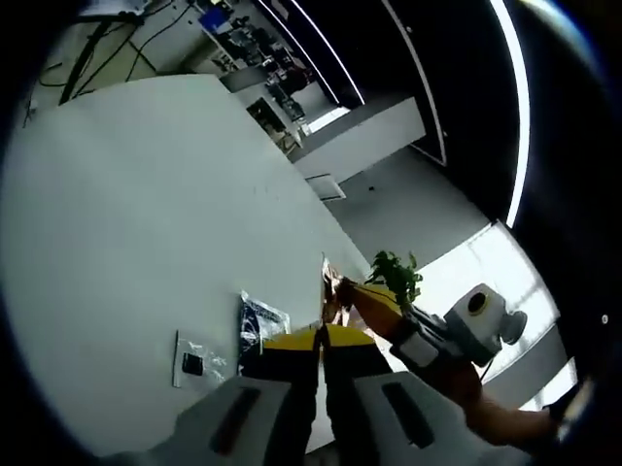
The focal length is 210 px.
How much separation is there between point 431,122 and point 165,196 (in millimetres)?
3770

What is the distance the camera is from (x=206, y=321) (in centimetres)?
19.8

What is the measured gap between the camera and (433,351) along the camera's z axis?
125mm

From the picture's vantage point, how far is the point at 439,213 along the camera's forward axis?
267.1 cm

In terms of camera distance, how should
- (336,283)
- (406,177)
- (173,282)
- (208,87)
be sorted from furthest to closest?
(406,177) > (208,87) > (173,282) > (336,283)

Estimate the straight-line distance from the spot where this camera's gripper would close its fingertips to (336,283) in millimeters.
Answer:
41

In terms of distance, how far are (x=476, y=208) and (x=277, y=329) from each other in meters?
3.27

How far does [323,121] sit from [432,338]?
606.4cm

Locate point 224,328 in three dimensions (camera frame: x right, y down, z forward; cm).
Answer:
(-11.3, 12.0, 21.6)

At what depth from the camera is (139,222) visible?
17.3 cm

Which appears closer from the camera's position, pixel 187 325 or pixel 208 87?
pixel 187 325

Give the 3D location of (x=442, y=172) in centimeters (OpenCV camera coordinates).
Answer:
(225.2, -105.6, 299.9)

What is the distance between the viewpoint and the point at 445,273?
222.4 centimetres

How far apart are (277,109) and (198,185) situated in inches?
99.82

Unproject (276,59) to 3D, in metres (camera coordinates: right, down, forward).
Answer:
(-0.904, -4.043, 3.467)

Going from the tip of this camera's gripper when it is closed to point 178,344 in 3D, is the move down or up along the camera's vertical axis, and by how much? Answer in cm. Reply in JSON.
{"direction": "down", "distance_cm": 6.2}

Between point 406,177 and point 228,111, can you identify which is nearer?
point 228,111

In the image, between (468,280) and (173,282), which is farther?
(468,280)

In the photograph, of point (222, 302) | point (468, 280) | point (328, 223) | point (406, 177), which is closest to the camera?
point (222, 302)

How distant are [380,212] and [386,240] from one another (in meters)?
0.54

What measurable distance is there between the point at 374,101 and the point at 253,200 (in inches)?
128.70

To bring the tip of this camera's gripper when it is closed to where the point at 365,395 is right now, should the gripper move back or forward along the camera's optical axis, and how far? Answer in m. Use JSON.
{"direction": "back", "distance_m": 0.076}

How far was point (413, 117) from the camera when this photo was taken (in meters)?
2.54

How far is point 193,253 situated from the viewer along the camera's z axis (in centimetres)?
23.7

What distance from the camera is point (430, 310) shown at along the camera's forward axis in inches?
82.64

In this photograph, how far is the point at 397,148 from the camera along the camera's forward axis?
2.89 metres

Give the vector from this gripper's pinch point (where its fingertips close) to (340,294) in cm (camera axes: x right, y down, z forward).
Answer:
(2.3, 0.0, 3.5)
